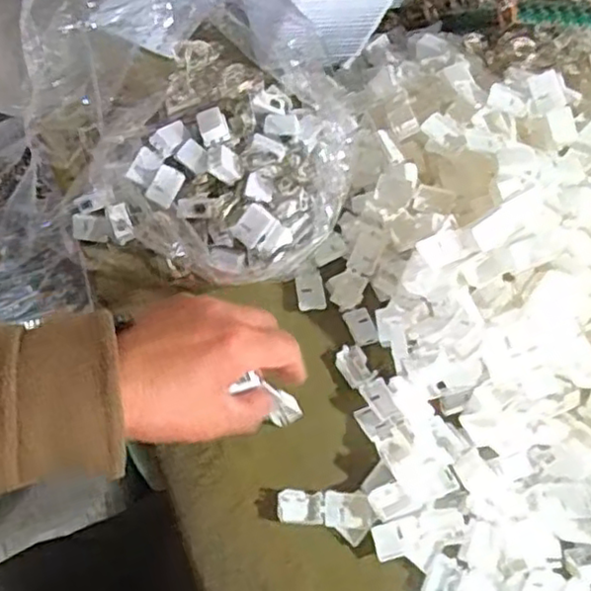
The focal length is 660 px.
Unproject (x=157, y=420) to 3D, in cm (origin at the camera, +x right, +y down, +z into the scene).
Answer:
(-7.3, 6.5, 34.9)

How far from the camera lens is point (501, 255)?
43.2 centimetres

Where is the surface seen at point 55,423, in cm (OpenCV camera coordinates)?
(-11.5, 6.1, 31.4)

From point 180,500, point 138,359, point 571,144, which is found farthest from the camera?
point 571,144

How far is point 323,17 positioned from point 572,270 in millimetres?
277

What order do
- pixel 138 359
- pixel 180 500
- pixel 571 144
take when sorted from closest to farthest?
pixel 138 359
pixel 180 500
pixel 571 144

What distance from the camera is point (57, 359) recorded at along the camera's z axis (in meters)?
0.322

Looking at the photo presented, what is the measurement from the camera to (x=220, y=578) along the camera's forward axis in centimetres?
40.4

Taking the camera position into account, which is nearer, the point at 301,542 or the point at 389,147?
the point at 301,542

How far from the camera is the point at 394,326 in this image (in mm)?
459

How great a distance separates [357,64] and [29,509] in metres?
0.765

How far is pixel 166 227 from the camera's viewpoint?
1.507ft

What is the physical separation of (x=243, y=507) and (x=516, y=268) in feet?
0.739

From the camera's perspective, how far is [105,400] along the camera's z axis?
0.324 m

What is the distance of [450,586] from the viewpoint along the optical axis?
0.425 meters

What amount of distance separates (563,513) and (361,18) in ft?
1.285

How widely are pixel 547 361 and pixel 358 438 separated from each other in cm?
12.7

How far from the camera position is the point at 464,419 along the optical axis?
445mm

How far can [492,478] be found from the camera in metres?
0.439

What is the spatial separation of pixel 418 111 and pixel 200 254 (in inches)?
8.08

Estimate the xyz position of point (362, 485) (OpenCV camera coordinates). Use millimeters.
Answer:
(39, 116, 433)

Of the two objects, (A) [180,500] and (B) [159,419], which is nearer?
(B) [159,419]

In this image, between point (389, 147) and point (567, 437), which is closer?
point (567, 437)
